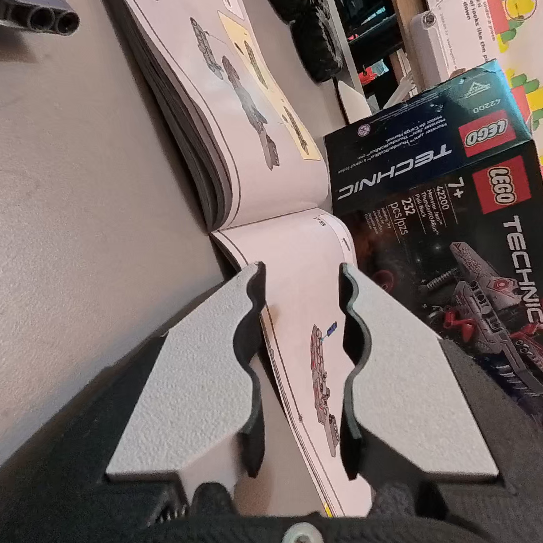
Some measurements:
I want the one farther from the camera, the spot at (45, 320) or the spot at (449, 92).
Checking the spot at (45, 320) against the spot at (449, 92), the farther from the camera turns out to be the spot at (449, 92).

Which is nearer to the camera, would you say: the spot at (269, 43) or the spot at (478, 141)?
Comparing the spot at (269, 43) and the spot at (478, 141), the smaller distance from the camera belongs to the spot at (478, 141).

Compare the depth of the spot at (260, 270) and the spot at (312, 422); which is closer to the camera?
Of the spot at (260, 270) and the spot at (312, 422), nearest the camera position is the spot at (260, 270).

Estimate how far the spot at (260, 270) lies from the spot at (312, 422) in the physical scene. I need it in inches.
The vector from the spot at (312, 422) to the spot at (260, 270) has a length of 3.6 inches.

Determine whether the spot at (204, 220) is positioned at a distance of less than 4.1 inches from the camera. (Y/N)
N

